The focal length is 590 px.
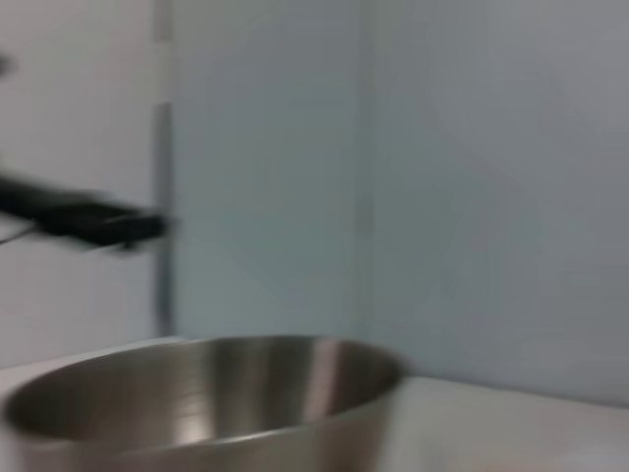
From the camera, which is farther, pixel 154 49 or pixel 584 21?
pixel 154 49

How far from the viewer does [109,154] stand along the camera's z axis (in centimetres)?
90.4

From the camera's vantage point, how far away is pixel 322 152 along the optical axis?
776 mm

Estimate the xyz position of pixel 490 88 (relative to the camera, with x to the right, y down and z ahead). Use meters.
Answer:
(0.174, -0.153, 0.613)

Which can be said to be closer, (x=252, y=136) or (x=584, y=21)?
(x=584, y=21)

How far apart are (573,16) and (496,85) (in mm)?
92

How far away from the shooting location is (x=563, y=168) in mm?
568

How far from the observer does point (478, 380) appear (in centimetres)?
64.5

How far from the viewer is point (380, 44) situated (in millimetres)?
703

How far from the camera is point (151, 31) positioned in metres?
0.94

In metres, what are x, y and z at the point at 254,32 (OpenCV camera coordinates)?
(-0.095, -0.291, 0.850)

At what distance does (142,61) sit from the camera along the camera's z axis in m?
0.94

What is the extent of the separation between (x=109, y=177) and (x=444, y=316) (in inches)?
21.52

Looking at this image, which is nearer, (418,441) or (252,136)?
(418,441)

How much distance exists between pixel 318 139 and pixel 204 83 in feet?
0.87

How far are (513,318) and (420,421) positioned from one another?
0.16 meters

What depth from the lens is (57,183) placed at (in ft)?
2.79

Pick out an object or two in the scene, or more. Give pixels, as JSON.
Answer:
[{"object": "bowl", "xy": [207, 403]}]
